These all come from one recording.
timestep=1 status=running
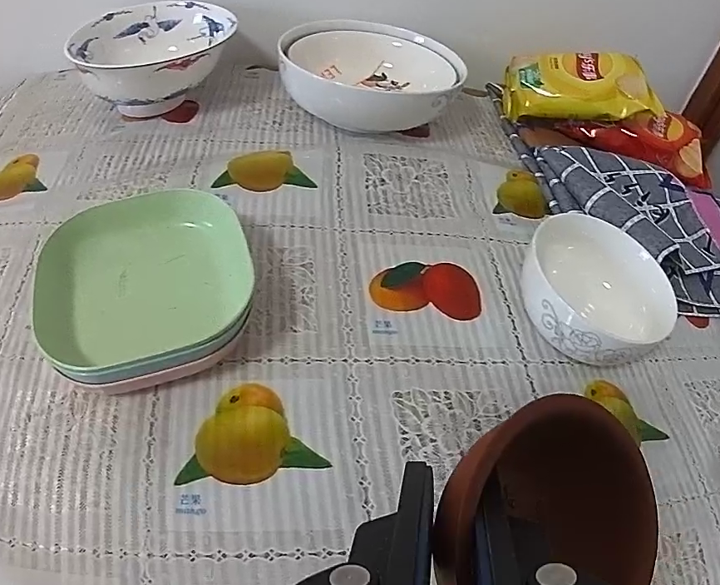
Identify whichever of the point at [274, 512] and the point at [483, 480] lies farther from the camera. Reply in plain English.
The point at [274, 512], by depth.
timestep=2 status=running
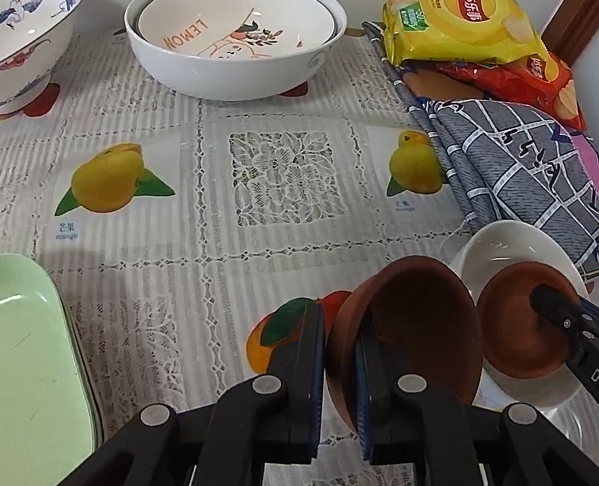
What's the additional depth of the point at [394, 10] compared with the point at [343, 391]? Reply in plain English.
Around 22.4 centimetres, I think.
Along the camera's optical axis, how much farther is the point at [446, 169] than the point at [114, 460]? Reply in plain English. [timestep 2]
Roughly 23.0 centimetres farther from the camera.
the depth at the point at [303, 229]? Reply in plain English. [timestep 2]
Its depth is about 24.2 centimetres.
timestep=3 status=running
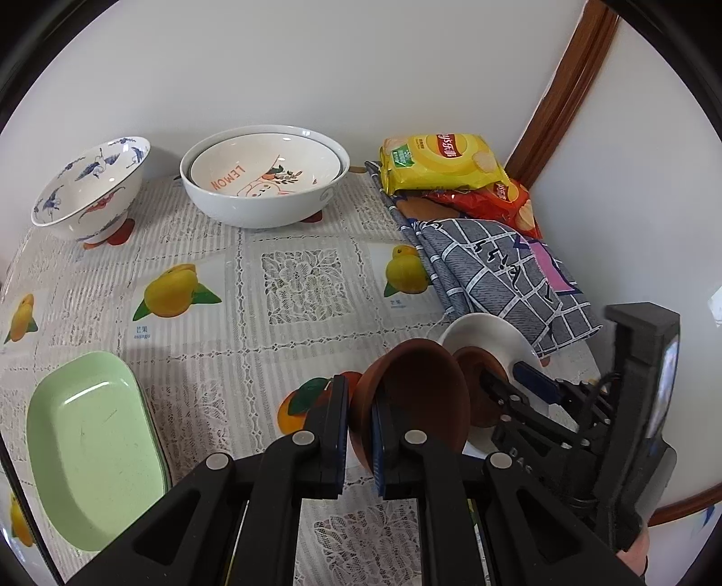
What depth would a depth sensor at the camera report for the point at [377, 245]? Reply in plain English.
Roughly 30.6 centimetres from the viewpoint.
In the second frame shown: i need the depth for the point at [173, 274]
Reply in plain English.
Its depth is about 21.1 centimetres.
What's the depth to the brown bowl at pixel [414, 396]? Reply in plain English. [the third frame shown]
Looks like 13.9 centimetres.
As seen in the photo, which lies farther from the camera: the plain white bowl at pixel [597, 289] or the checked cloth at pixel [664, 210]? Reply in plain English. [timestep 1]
The checked cloth is deeper.
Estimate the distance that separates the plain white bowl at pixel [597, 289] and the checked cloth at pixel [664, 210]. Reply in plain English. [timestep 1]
roughly 17.4 centimetres
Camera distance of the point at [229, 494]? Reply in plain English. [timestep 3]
Maybe 5.6 centimetres.
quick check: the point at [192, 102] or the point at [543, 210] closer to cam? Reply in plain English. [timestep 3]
I'd say the point at [192, 102].
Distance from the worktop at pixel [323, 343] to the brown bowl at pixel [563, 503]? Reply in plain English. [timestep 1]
Around 22.0 centimetres, point to point.
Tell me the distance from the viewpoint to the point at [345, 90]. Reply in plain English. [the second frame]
The depth is 32.3 centimetres.
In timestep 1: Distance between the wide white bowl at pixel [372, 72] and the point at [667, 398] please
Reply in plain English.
~46.1 centimetres
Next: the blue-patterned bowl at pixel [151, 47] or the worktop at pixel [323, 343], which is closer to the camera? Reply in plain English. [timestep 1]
The nearer one is the worktop.
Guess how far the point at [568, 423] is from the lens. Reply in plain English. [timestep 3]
Looks like 24.4 centimetres.
